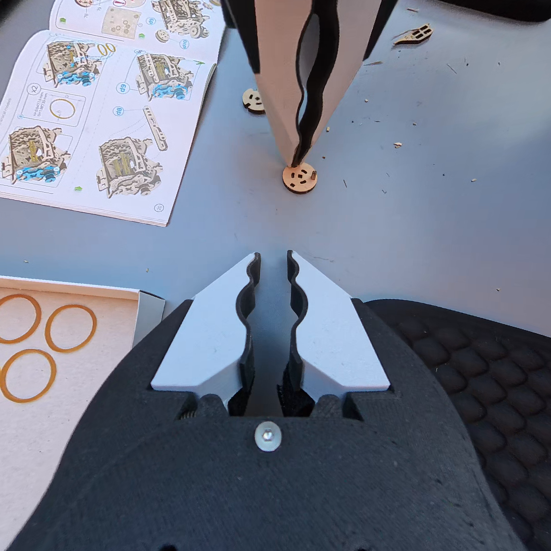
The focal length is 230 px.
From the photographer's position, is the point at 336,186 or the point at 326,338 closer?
the point at 326,338

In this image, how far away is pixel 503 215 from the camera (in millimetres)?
177

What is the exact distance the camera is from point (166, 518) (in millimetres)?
40

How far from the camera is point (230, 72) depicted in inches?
7.77

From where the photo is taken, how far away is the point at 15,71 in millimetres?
176

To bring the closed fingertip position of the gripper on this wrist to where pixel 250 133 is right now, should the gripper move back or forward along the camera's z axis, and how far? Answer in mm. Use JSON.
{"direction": "forward", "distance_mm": 30}

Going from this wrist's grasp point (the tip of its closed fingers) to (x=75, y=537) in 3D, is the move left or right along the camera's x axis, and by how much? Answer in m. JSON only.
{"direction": "left", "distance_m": 0.032}

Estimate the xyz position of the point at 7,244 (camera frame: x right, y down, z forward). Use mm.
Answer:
(-171, -20, 148)

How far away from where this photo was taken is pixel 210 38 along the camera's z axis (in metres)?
0.20

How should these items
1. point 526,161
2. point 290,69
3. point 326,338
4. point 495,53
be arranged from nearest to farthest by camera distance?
point 326,338
point 290,69
point 526,161
point 495,53

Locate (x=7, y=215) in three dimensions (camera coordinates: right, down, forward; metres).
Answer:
(-0.177, -0.040, 0.152)

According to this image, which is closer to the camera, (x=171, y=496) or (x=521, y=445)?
(x=171, y=496)

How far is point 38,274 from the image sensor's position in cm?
14.4

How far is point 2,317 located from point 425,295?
0.26 m

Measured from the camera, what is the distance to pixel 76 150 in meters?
0.17

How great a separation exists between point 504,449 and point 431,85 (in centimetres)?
27.7

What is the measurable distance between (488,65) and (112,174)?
0.35 m

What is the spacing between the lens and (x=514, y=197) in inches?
7.15

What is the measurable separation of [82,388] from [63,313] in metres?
0.05

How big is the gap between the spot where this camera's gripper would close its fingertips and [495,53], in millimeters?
302

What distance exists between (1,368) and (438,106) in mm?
363

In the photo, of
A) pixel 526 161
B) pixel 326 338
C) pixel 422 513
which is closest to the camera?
pixel 422 513

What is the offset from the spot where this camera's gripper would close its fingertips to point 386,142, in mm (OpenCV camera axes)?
(91, -94, 36)

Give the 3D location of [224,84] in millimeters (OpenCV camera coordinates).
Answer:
(-43, -160, 194)

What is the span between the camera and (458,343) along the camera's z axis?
0.431 ft

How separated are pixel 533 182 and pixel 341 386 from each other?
0.820 ft

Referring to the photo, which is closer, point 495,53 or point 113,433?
point 113,433
